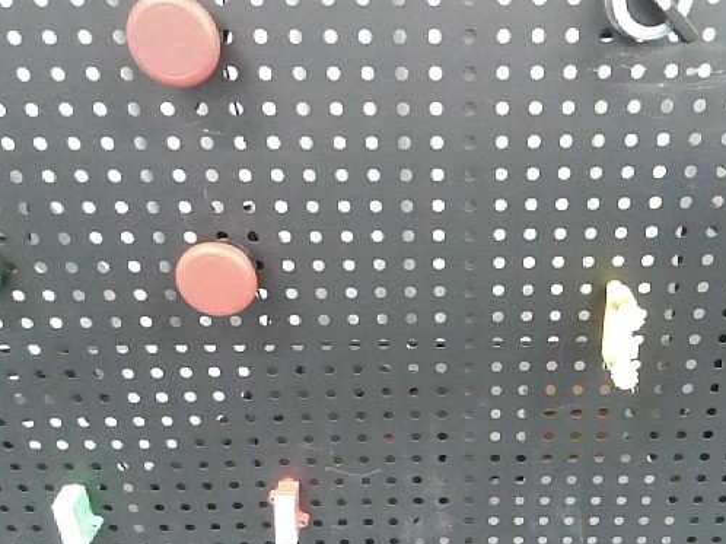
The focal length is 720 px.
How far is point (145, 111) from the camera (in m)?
0.342
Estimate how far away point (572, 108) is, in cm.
34.5
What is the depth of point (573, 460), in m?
0.434
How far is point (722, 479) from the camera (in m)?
0.446
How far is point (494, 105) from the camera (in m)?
0.344
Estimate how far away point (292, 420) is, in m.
0.418
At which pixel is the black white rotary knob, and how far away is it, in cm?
(633, 28), 31.8 cm
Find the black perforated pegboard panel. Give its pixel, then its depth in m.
(439, 206), 0.366 m
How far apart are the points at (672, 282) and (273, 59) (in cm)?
23.0
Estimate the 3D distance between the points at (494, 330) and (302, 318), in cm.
10.5
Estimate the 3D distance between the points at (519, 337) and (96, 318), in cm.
23.0
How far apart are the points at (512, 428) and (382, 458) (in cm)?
8.1
